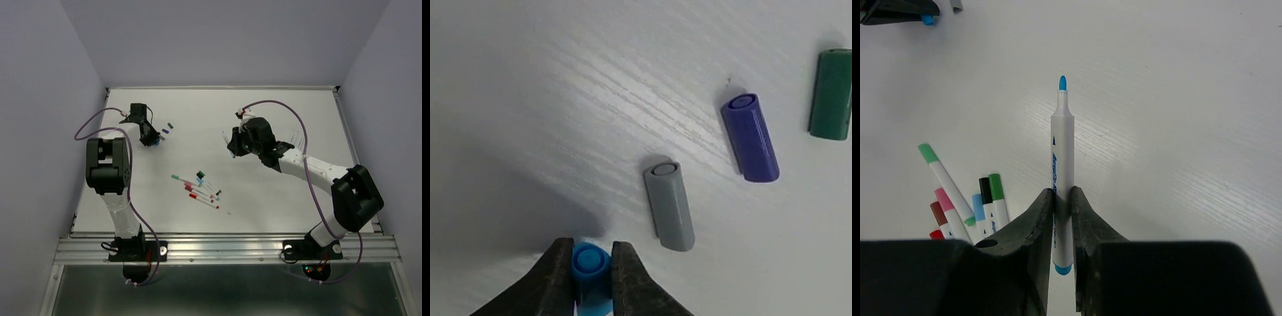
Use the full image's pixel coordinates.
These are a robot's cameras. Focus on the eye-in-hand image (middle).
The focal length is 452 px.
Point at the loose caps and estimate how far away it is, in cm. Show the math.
Position in the image: (750, 136)
Edge pixels: (736, 96), (762, 182)
Apparent span = √((762 - 736)² + (182 - 96)²) = 90 px
True span ≈ 3.1 cm
Distance from the camera = focal length × true span / apparent span = 452 × 3.1 / 90 = 15.6 cm
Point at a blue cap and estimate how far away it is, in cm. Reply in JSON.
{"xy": [589, 257], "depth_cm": 13.2}
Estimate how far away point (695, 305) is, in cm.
18.1
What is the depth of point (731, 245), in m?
0.174
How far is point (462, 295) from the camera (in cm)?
14.6
